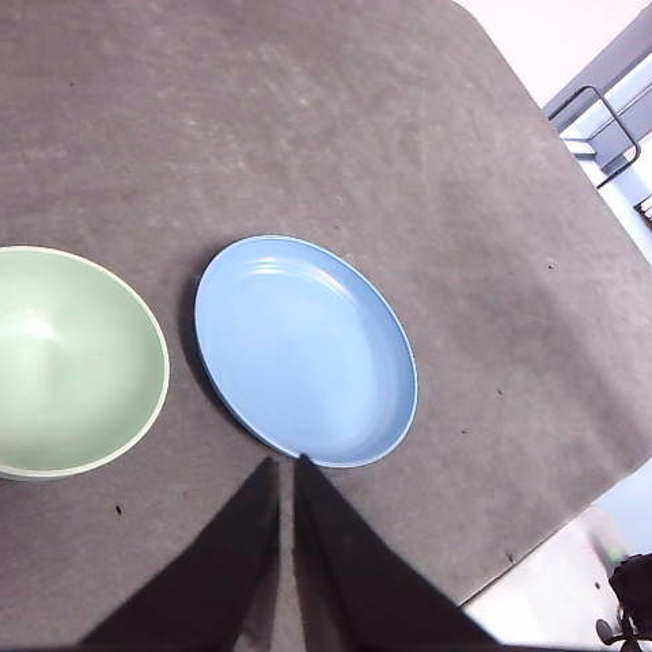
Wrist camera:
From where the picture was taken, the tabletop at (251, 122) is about 61 centimetres away.
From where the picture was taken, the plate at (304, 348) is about 49 centimetres away.
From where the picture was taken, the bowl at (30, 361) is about 37 centimetres away.
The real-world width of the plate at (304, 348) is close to 20 centimetres.
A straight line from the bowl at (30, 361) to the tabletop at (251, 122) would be 35 centimetres long.
